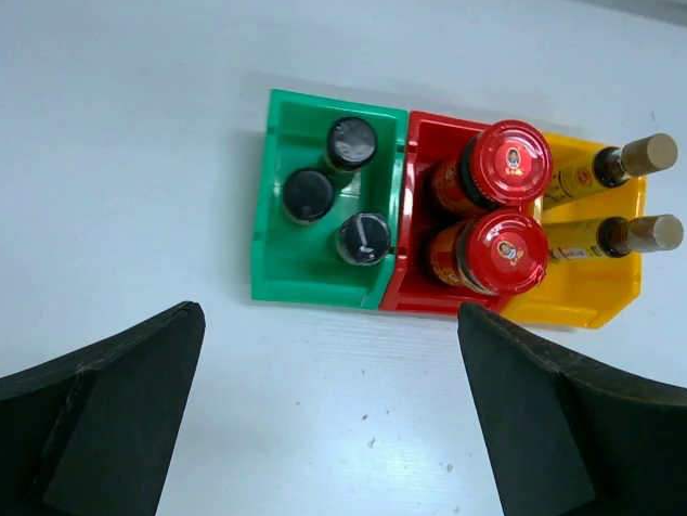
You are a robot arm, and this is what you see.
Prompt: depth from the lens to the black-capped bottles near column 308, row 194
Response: About 32.5 centimeters

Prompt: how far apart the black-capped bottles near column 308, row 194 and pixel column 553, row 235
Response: About 25.3 centimeters

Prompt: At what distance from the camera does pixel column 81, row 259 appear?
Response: About 40.0 centimeters

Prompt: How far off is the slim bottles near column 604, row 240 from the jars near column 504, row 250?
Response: About 11.2 centimeters

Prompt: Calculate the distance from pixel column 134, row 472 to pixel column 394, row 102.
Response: About 42.3 centimeters

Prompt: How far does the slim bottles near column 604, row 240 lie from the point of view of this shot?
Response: About 35.7 centimeters

